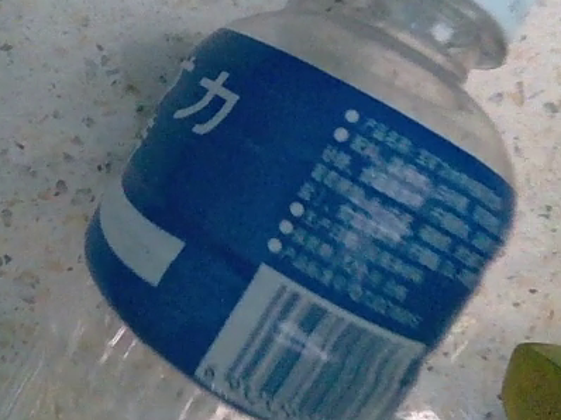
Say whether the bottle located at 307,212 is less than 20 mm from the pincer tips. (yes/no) no
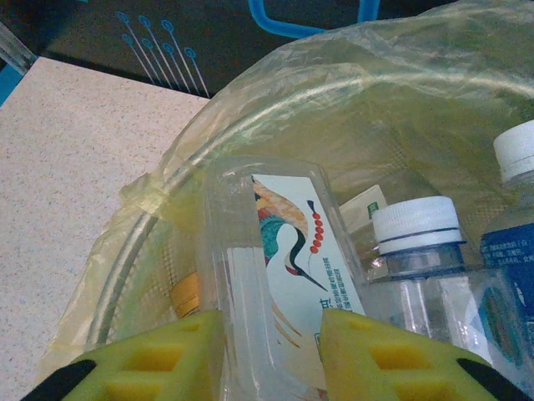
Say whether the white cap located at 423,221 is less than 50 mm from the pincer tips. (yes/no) no
